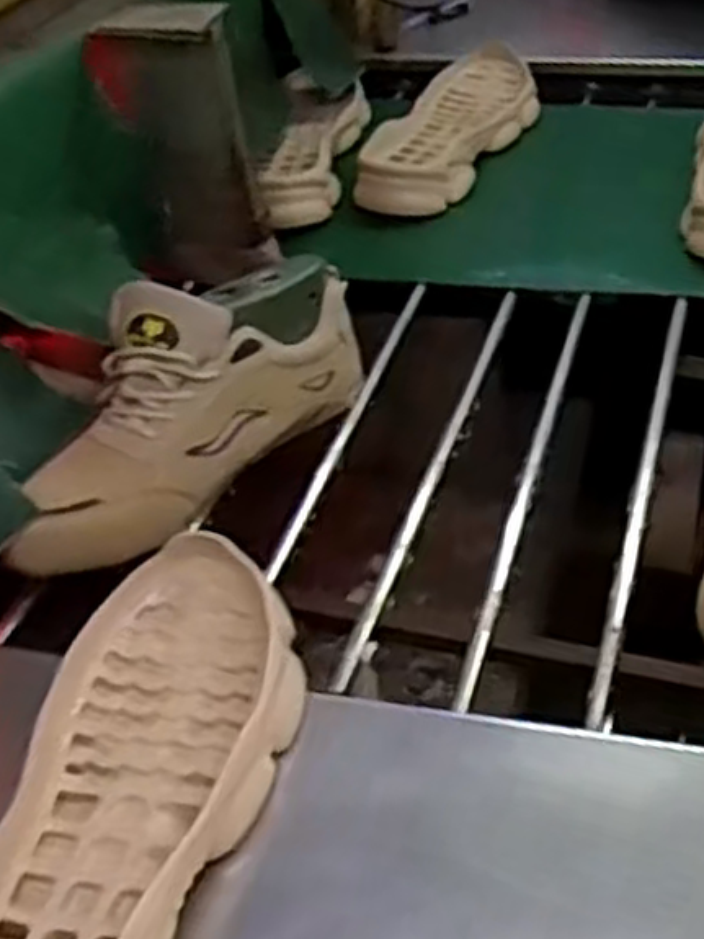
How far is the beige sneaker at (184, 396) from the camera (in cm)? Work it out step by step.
Opposite edges: (5, 550), (346, 299)
Actual size parallel to the image plane ≈ 27.5 cm
Size in pixels = √((346 - 5)² + (550 - 299)²) = 423 px
Focal length ≈ 1130 px
Distance from the camera = focal length × actual size / size in pixels = 1130 × 27.5 / 423 = 73.5 cm
